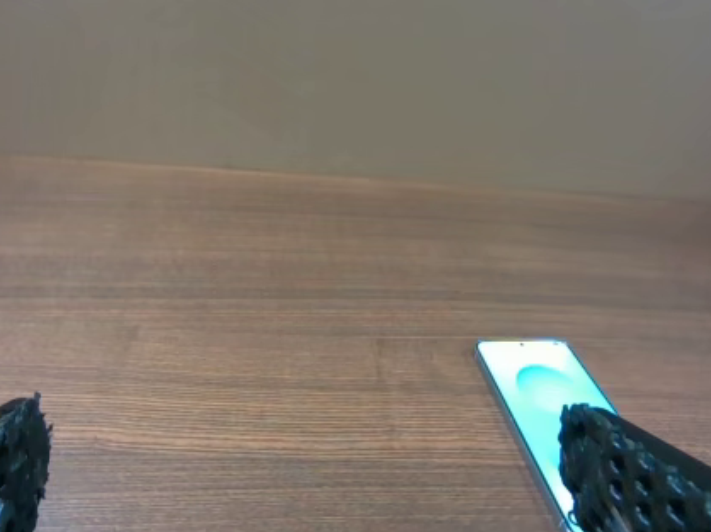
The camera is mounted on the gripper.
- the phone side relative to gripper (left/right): right
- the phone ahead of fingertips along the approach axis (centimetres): 21.1
